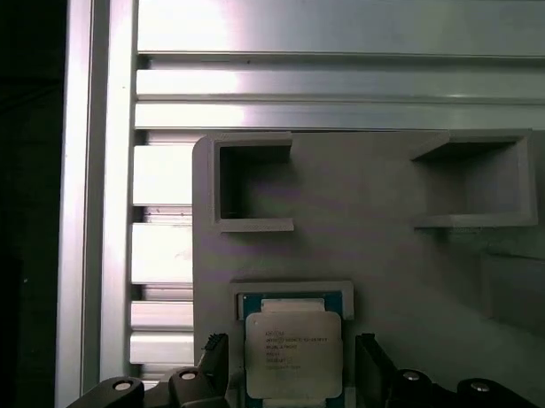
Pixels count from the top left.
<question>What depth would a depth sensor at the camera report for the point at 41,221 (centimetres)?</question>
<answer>approx. 100.5 cm</answer>
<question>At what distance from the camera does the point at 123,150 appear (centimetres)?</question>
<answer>approx. 18.1 cm</answer>
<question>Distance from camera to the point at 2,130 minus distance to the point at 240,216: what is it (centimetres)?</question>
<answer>approx. 84.5 cm</answer>
